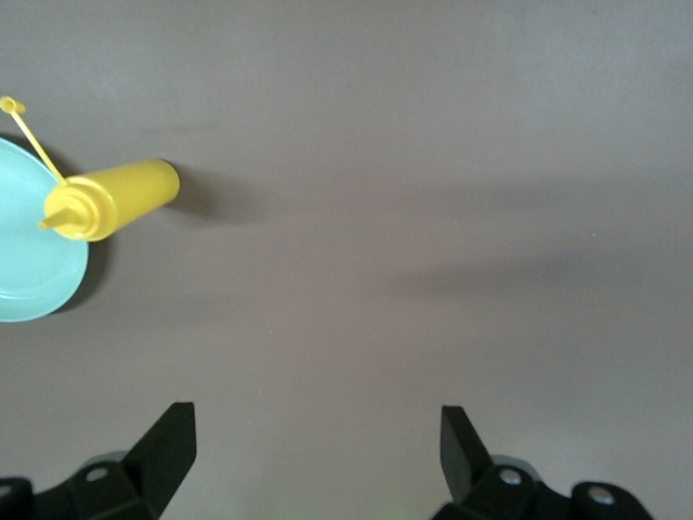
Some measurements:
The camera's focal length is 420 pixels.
What is the depth value of the point at (x=60, y=469)? Reply in plain English.
About 54.6 cm from the camera.
Guess how far the point at (x=482, y=433) is from the lens. Reply in plain English.
Roughly 54.2 cm.
is the point at (x=562, y=104) further away than 23 cm from cam
Return a boolean.
True
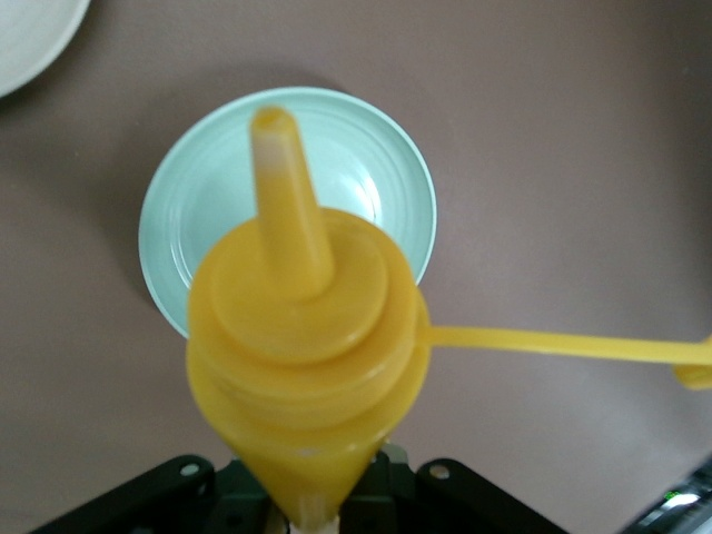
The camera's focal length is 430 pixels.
What is the depth value of the point at (x=109, y=282)? Reply in plain English.
About 28.0 cm from the camera.
Guess how far the point at (x=55, y=219) is from the lens. Reply in plain English.
Roughly 25.2 cm.
is the point at (x=189, y=156) further away than 20 cm from cam
Return a boolean.
True
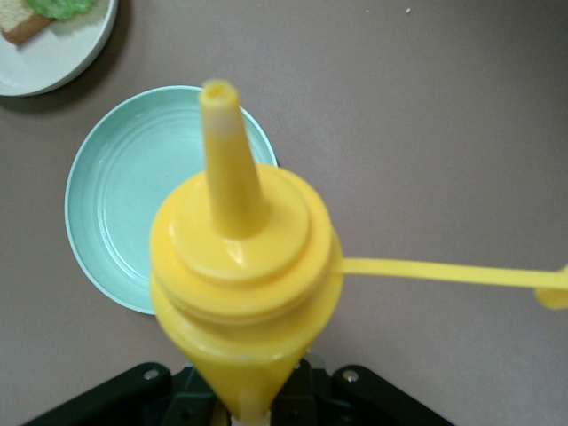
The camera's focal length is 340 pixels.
What is the depth value of the point at (x=441, y=162)? Reply in plain English.
About 28.6 cm from the camera.
Guess how far the point at (x=532, y=82) is from the lens. Reply in plain English.
Roughly 28.3 cm.
is the point at (x=102, y=350) further away than 20 cm from cam
Return a boolean.
True
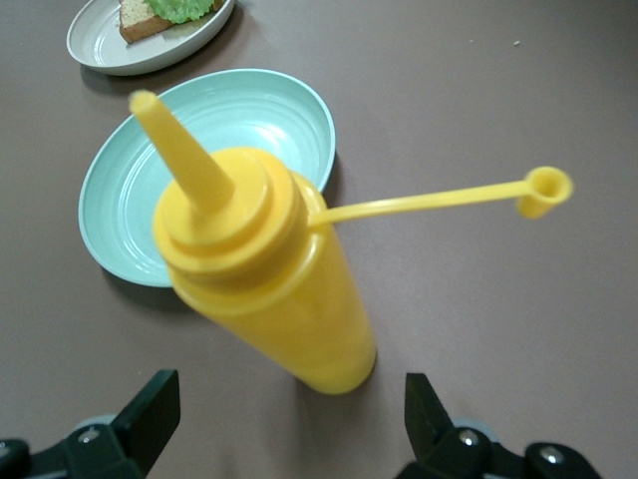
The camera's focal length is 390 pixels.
What is the depth value of the point at (x=341, y=180)? Reply in plain English.
About 28.0 cm from the camera.
Guess how far the point at (x=123, y=260) is from the lens. Reply in plain English.
Roughly 26.4 cm.
is the point at (x=222, y=347) further away than 55 cm from cam
Return a boolean.
False
